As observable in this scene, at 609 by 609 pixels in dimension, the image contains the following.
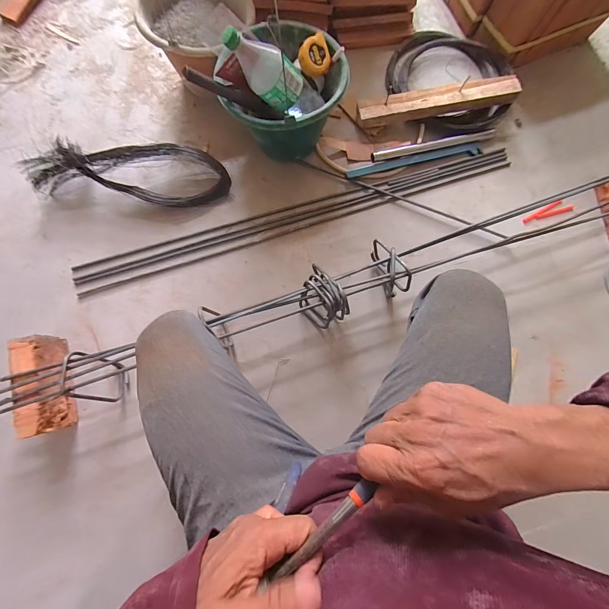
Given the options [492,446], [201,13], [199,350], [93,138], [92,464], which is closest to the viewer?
[492,446]

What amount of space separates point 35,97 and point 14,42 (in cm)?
19.0

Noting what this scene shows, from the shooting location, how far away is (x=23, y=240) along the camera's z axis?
739mm

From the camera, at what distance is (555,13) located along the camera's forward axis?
28.54 inches

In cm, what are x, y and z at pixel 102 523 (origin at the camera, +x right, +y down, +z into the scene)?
(-41.0, 44.5, 61.7)

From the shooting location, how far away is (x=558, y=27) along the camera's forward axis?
0.765m

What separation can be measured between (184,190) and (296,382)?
548mm

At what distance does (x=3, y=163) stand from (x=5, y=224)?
169 mm

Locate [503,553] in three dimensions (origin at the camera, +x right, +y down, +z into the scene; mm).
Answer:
(136, 170, 208)

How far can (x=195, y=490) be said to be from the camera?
0.379m

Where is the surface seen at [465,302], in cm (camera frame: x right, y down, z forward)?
(23.5, -0.3, 44.3)

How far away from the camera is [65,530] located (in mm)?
622

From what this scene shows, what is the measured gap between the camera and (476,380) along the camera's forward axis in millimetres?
415

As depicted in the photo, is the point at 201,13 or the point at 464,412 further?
the point at 201,13

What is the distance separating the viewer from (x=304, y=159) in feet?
2.582

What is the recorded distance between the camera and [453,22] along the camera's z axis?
0.878 metres

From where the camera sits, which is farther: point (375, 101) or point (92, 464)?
point (375, 101)

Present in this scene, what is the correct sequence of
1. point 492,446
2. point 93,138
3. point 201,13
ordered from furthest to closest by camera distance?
point 93,138
point 201,13
point 492,446

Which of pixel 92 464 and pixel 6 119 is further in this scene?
pixel 6 119

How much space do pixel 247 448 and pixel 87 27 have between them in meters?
1.206

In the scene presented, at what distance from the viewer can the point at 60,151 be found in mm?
720

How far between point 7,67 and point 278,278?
949 millimetres

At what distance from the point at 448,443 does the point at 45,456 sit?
0.772m
